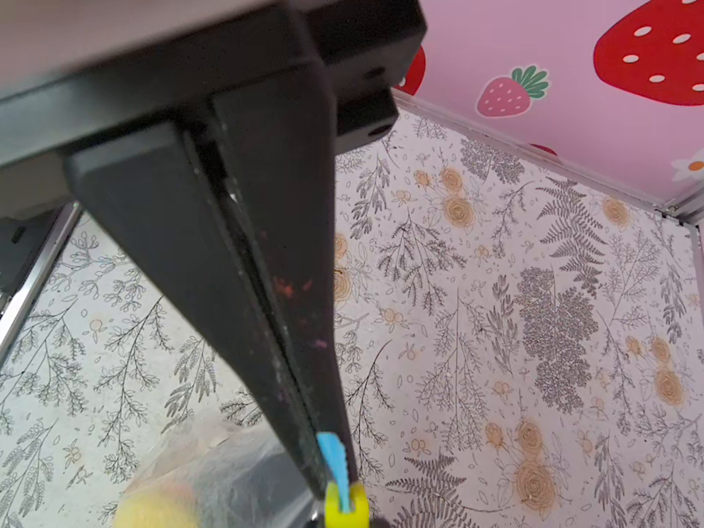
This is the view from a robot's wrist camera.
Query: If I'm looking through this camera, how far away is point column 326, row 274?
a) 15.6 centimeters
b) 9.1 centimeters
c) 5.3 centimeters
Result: b
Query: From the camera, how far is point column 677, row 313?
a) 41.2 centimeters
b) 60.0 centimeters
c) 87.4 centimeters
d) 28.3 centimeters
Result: b
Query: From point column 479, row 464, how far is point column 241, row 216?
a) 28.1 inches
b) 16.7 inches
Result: b
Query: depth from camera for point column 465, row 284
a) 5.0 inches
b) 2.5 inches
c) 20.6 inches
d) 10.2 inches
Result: c
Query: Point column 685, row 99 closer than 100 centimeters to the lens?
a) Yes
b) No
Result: a
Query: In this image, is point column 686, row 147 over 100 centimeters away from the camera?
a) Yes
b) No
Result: b
